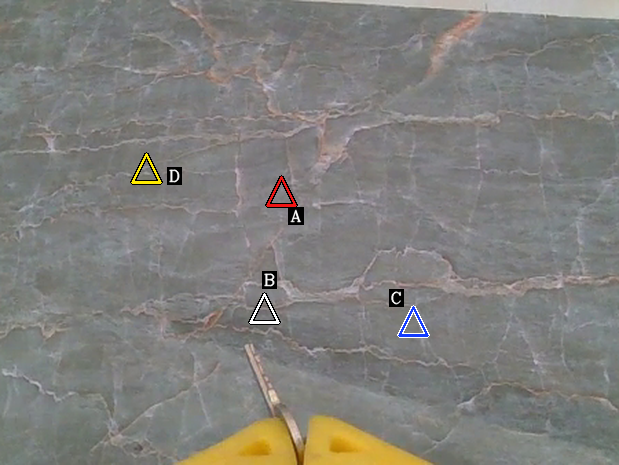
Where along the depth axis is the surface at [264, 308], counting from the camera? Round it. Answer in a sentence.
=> The camera is 0.20 m from the surface at [264, 308].
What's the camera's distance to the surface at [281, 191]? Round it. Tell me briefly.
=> 0.22 m.
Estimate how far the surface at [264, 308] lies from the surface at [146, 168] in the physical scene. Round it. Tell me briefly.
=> Looks like 0.09 m.
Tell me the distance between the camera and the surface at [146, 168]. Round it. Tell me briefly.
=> About 0.24 m.
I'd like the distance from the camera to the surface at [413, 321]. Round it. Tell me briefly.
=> Approximately 0.19 m.
